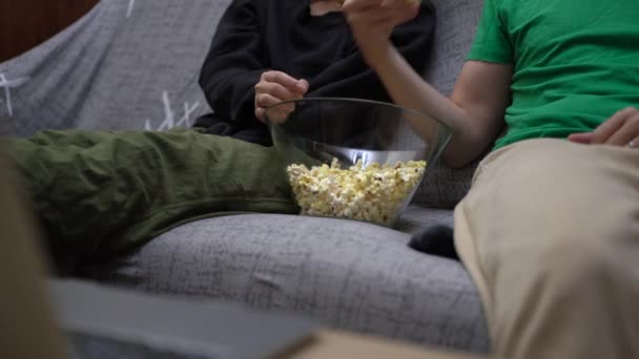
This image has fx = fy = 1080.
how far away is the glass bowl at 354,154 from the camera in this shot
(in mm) Roughly 1636mm.
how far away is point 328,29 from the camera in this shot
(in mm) Roughly 1932mm.
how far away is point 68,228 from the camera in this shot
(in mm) Roughly 1406mm.
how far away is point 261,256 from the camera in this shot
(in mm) Roughly 1372mm.
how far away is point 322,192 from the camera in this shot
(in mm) Roughly 1570mm.
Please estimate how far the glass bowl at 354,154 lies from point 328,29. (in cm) They're about 37.7cm apart.
